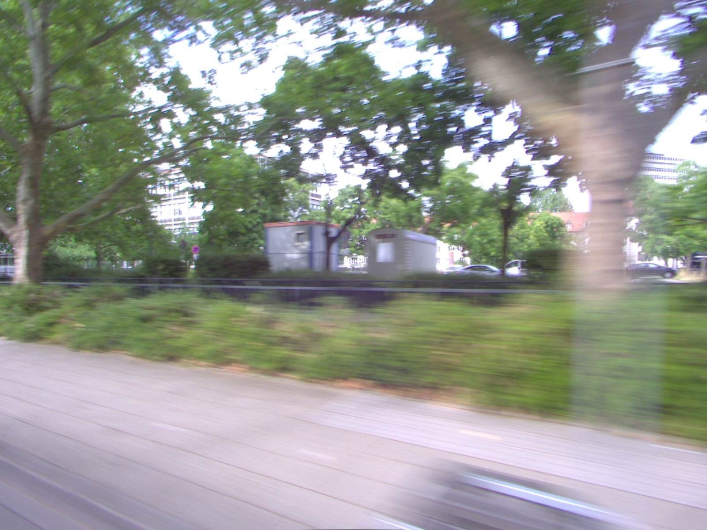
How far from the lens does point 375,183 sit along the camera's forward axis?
21.6 meters

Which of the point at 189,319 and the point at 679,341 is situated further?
the point at 189,319

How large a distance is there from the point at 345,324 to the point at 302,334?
0.56 metres

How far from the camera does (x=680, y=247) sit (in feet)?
130

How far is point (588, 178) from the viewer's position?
13.5 ft

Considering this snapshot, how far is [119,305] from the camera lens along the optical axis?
7.62 metres

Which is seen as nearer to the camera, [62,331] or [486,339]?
[486,339]

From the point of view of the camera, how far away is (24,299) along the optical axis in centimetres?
953

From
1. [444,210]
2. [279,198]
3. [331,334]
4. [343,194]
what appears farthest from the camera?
[343,194]

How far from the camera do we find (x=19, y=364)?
21.0ft

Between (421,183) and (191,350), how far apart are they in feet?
54.9

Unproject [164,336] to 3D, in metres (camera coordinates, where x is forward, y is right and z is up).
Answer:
(6.56, -2.87, -1.05)

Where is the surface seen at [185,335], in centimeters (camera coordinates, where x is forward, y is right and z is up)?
(650, -252, -102)

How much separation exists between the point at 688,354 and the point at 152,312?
7026 millimetres

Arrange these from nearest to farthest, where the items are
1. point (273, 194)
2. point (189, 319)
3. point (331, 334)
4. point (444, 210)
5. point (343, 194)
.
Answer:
point (331, 334) → point (189, 319) → point (273, 194) → point (444, 210) → point (343, 194)

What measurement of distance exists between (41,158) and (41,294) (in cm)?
313

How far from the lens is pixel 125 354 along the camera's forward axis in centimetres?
697

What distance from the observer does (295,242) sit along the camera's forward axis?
2171 centimetres

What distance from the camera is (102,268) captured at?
2274 centimetres

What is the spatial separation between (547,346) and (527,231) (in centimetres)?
5444

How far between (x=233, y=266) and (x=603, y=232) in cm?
1345

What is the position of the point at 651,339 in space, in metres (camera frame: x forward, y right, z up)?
(3.55, 2.44, -0.59)

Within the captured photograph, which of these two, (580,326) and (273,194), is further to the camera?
(273,194)
